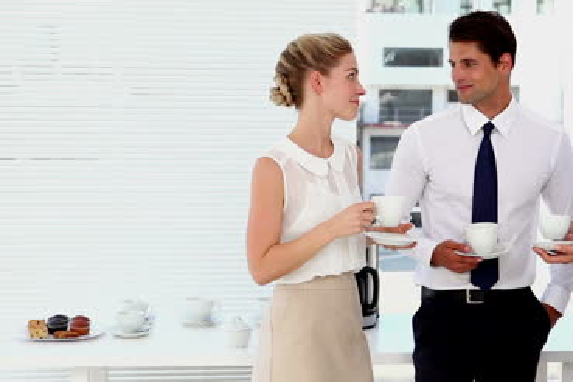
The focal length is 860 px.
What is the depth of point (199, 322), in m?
3.150
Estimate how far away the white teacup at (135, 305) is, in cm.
308.8
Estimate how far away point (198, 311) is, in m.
3.150
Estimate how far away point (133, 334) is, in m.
2.910
